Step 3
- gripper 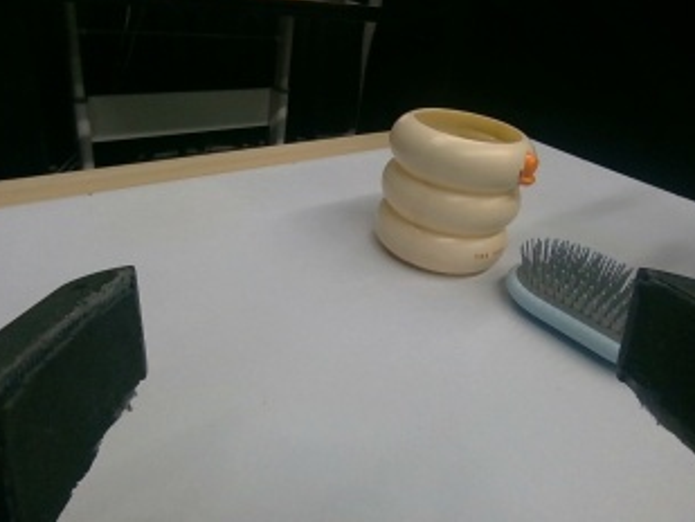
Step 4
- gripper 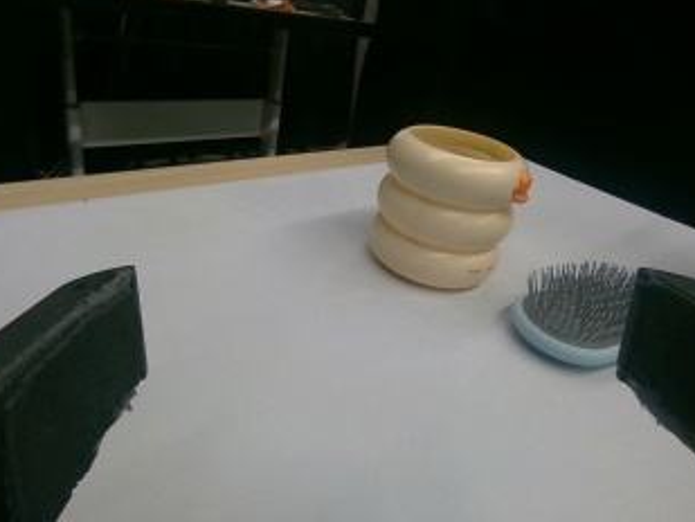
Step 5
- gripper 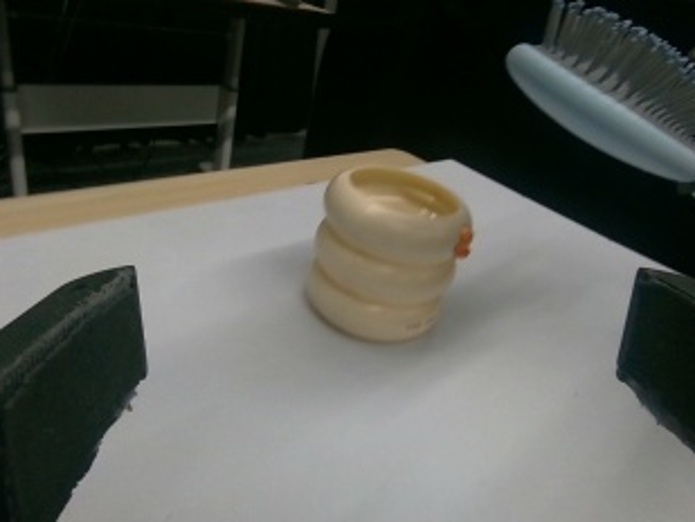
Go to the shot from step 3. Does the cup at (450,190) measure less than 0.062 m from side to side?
No
